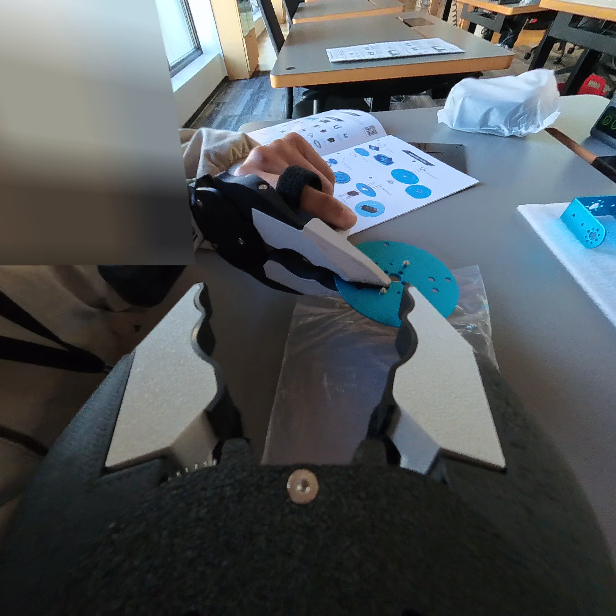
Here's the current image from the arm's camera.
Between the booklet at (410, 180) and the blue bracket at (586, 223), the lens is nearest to the blue bracket.
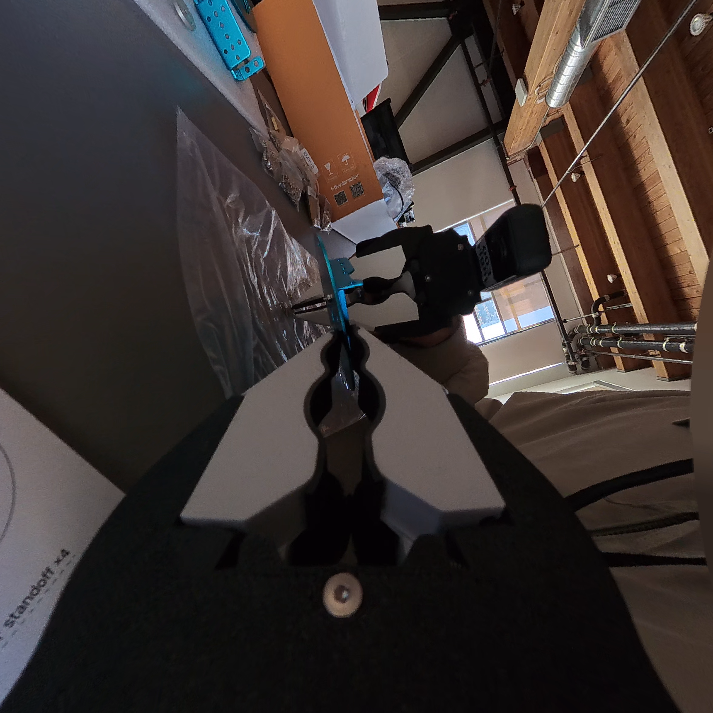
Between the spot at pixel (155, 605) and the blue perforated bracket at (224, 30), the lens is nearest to the spot at pixel (155, 605).
